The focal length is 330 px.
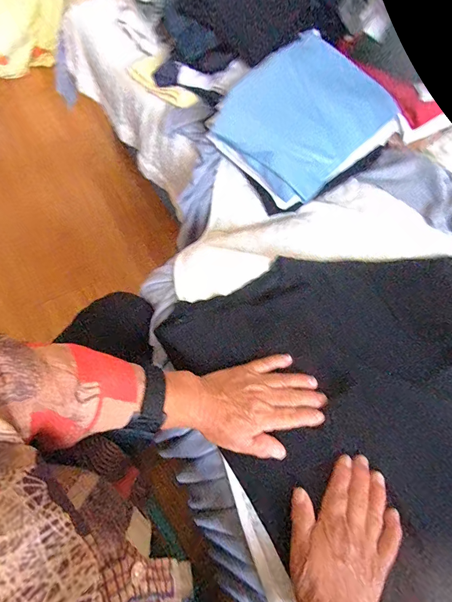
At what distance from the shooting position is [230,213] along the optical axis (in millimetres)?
584

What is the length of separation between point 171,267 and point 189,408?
0.719 feet

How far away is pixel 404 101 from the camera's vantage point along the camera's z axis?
0.573m

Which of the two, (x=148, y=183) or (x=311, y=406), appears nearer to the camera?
(x=311, y=406)

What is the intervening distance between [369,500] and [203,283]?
0.315 m

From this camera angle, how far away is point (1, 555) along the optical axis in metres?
0.173

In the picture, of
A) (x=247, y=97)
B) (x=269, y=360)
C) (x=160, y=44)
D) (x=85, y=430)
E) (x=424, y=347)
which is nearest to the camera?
(x=85, y=430)

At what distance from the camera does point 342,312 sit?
0.466 metres

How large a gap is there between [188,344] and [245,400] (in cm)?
11.6

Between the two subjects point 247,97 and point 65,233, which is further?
point 65,233

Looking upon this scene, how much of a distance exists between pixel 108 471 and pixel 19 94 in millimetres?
1753

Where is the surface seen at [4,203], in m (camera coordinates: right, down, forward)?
(-0.746, -0.328, 1.119)

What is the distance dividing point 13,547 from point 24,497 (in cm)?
2.9

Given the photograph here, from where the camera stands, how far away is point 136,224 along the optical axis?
3.818 ft

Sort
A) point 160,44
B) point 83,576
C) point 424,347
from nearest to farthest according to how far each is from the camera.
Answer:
point 83,576 → point 424,347 → point 160,44

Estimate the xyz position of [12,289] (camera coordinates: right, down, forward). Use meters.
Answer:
(-0.753, -0.041, 1.172)

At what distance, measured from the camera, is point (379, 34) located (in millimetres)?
580

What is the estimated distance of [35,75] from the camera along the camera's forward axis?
1.428 meters

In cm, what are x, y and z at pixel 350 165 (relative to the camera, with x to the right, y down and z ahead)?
(22.2, -24.1, 59.2)

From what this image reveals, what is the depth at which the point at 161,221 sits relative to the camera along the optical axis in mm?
1150

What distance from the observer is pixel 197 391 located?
1.183ft

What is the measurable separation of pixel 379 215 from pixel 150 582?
1.811 feet

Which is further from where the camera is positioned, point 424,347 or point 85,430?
point 424,347
